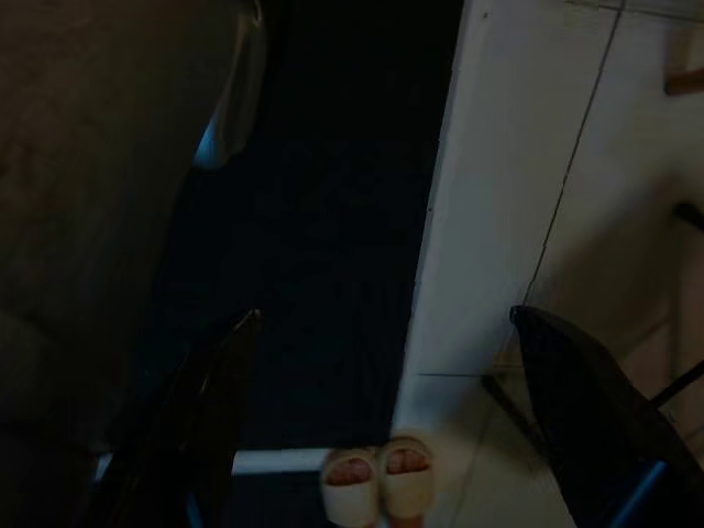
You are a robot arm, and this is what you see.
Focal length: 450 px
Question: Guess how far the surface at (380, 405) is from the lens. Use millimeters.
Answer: 645

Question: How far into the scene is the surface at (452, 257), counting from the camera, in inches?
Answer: 23.4

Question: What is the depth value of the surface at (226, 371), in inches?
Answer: 3.3

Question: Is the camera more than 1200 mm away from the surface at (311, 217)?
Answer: No.

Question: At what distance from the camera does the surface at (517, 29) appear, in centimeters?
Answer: 52.5

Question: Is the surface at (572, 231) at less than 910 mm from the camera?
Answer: Yes.

